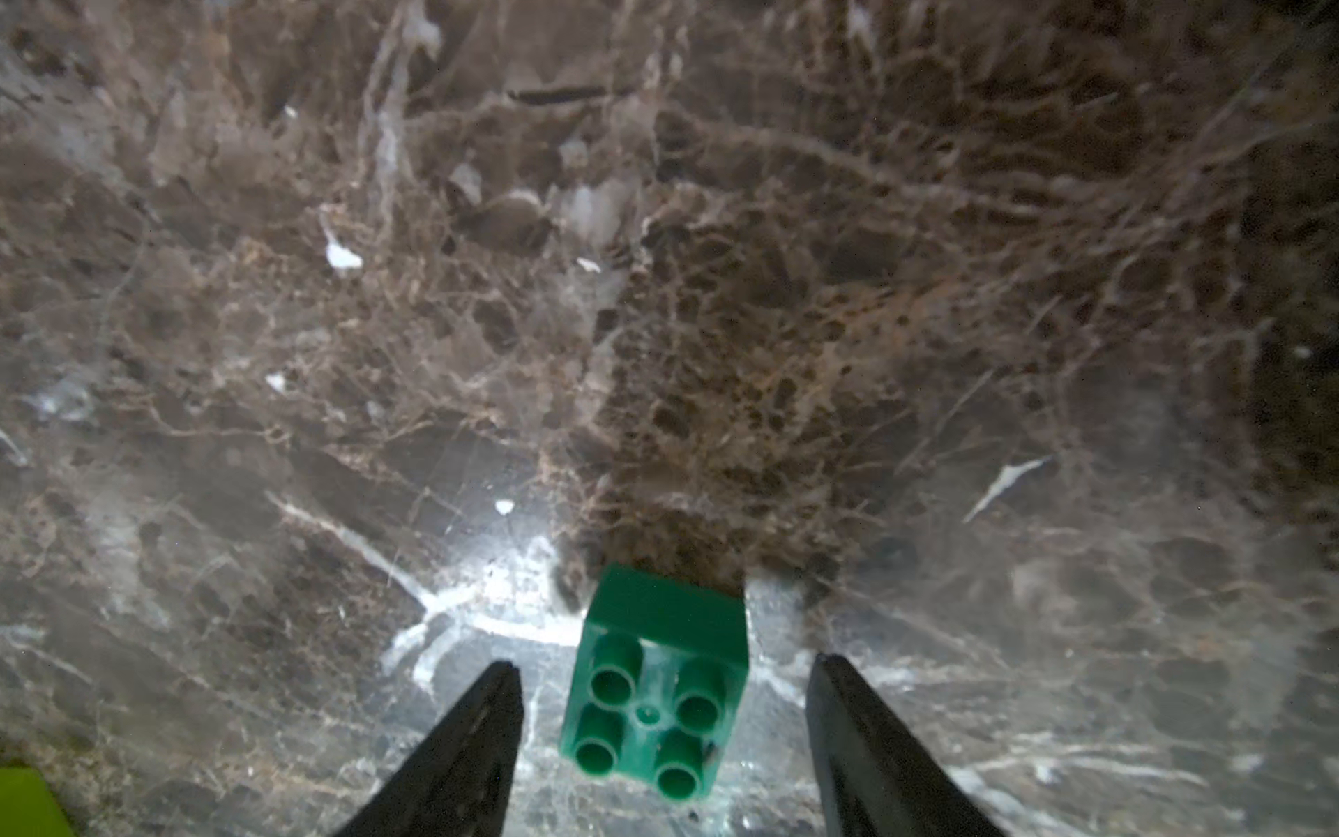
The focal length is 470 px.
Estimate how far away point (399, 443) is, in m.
0.10
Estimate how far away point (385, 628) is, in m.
0.12
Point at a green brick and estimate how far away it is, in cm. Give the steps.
Position in the image: (662, 655)
Endpoints: (576, 661), (737, 708)
Apparent span = sqrt((737 - 576)**2 + (708 - 661)**2) = 168 px
Physical span ~ 3.1 cm
Depth = focal length * physical span / apparent span = 470 * 3.1 / 168 = 8.7 cm
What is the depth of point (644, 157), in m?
0.08
